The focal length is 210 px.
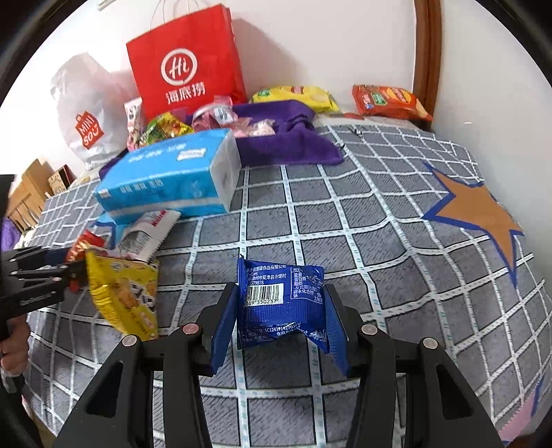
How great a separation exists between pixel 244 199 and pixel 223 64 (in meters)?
0.314

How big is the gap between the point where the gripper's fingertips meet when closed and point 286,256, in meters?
0.033

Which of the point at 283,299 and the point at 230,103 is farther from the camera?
the point at 230,103

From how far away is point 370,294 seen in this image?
124mm

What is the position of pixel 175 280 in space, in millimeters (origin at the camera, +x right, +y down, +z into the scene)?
(-81, 35, 148)

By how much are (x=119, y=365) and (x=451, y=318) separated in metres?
0.178

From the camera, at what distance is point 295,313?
3.95 inches

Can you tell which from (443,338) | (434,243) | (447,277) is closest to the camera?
(443,338)

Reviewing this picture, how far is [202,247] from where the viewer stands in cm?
16.9

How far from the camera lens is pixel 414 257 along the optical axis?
13.4 cm

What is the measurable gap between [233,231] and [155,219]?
0.246ft

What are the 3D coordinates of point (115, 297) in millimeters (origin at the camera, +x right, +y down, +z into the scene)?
(-87, 33, 83)

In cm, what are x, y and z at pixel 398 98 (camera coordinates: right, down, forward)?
(27.7, -32.1, 36.6)

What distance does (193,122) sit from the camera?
0.861 feet

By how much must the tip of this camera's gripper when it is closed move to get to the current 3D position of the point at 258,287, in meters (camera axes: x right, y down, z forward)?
(-0.013, -0.008, -0.018)

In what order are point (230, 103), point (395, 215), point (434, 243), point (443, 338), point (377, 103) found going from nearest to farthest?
1. point (443, 338)
2. point (434, 243)
3. point (395, 215)
4. point (230, 103)
5. point (377, 103)

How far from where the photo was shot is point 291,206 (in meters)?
0.191

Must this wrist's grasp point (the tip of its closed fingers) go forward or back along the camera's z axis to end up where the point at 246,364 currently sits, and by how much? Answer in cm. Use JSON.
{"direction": "back", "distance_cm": 2.5}

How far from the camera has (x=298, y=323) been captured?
3.89 inches

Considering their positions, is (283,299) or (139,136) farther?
(139,136)

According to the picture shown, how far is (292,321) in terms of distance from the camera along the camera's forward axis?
0.099 metres

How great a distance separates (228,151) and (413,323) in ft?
0.689

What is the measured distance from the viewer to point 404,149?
25.9 centimetres

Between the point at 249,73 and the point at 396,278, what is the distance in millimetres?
523

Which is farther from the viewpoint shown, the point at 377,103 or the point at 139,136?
the point at 377,103

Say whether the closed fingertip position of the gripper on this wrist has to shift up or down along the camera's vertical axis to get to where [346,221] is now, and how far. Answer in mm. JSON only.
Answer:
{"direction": "up", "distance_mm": 48}

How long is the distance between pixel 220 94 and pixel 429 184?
1.301ft
